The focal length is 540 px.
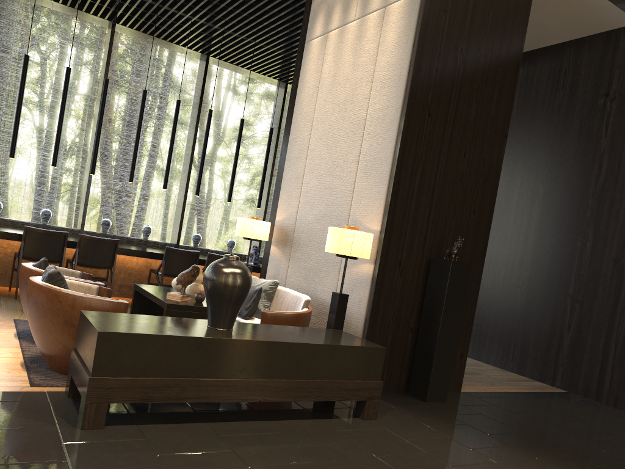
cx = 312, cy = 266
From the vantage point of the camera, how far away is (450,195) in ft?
15.8

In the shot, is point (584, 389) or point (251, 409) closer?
point (251, 409)

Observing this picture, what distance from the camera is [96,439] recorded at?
269 centimetres

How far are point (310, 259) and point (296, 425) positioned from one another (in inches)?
90.2

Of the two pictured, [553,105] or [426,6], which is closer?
[426,6]

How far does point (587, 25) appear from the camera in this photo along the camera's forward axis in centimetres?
625

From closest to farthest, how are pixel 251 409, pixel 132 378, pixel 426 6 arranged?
pixel 132 378
pixel 251 409
pixel 426 6

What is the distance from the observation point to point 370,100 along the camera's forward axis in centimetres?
491

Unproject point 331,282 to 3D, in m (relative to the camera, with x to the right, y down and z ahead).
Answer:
(0.17, 0.15, 5.07)

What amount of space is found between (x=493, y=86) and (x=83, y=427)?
432 centimetres

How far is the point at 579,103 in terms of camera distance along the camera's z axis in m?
6.46

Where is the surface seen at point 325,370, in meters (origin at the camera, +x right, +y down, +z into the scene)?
(0.08, 0.69, 3.56)

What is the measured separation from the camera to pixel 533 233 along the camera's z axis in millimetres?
6777

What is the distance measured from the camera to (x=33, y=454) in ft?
7.93

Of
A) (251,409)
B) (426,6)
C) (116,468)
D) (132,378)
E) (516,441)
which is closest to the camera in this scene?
(116,468)

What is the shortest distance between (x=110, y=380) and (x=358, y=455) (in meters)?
1.42

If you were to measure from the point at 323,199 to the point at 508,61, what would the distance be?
213cm

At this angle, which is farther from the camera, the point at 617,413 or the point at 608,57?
the point at 608,57

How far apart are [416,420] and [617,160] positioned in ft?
13.2

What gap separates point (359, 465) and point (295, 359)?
777 mm

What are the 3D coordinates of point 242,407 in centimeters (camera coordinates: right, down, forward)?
(-47, 93, 359)

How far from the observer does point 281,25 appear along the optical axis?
7.19 meters

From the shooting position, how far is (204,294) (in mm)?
4483
